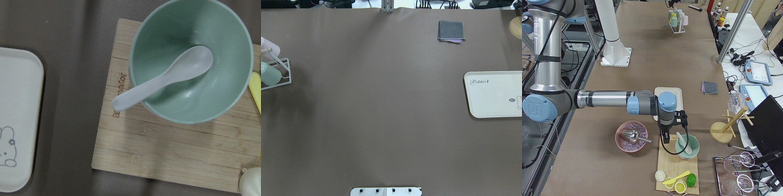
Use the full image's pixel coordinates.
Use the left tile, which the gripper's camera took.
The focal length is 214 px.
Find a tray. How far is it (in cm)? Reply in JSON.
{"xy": [9, 116], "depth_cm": 33.7}
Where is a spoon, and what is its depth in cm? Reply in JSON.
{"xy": [190, 61], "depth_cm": 27.0}
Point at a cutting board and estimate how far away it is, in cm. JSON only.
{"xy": [171, 148], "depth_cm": 33.3}
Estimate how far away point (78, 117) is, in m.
0.340
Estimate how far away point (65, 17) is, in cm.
34.4
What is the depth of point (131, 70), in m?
0.230
